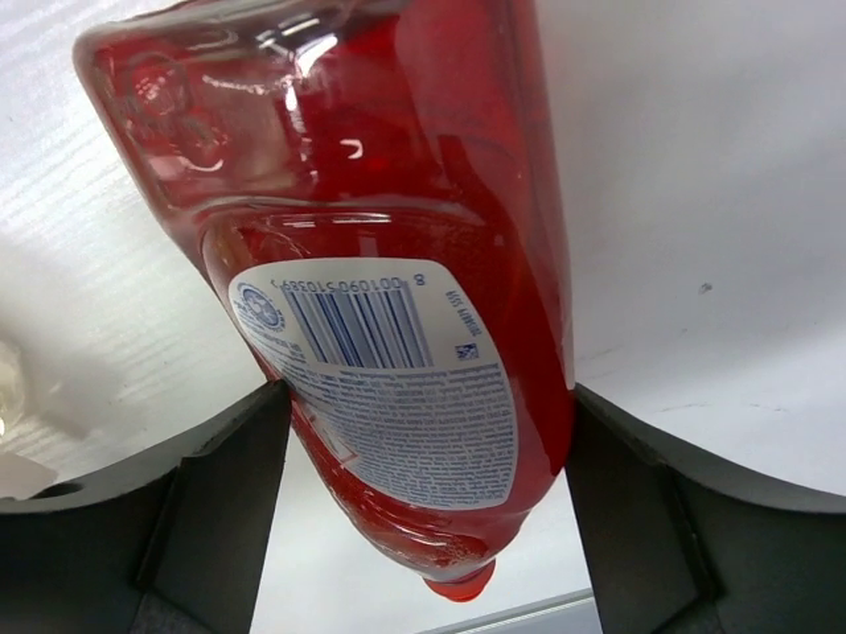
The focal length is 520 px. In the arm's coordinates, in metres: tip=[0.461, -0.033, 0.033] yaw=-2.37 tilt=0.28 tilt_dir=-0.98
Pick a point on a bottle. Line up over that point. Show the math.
Bottle: pixel (345, 157)
Spot straight below the gripper: (422, 390)
Offset right in the image ≈ -0.013 m
Offset up in the image ≈ 0.074 m
Image right, in the arm's axes = (cos(yaw), sin(yaw)) = (cos(-2.37), sin(-2.37)) = (-0.717, -0.697)
Image up, in the arm's axes = (-sin(yaw), cos(yaw)) = (0.697, -0.717)
Move = offset right · image right + offset up · image up = -0.013 · (-0.717, -0.697) + 0.074 · (0.697, -0.717) = (0.061, -0.044) m
New position = tip + move = (0.461, -0.033) + (0.061, -0.044) = (0.522, -0.077) m
Distance to move = √(0.061² + (-0.044)²) = 0.075 m
Lined up already (within 0.02 m)? 0.075 ≥ 0.02, so no
